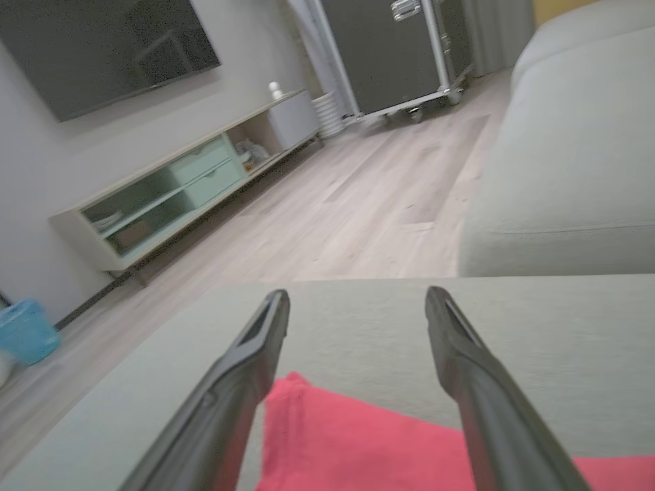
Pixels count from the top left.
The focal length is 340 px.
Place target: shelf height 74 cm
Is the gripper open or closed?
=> Open
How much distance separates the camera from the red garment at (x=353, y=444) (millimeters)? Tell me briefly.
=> The estimated depth of the red garment at (x=353, y=444) from the camera is 165 mm.
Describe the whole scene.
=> This looks like a living room seen from a gripper, with a red cloth lying on a pale grey surface just ahead of its two fingers. A screen hangs on the wall above a low cabinet with pale green sections, and a blue bin stands on the floor to the left. A dark case on wheels stands at the back, and grey upholstered furniture is on the right.
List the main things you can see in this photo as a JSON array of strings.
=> ["gripper fingers", "red cloth", "grey upholstered seat", "wall-mounted screen", "low cabinet", "dark wheeled case", "blue bin", "wood-look floor"]
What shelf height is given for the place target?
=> 74 cm
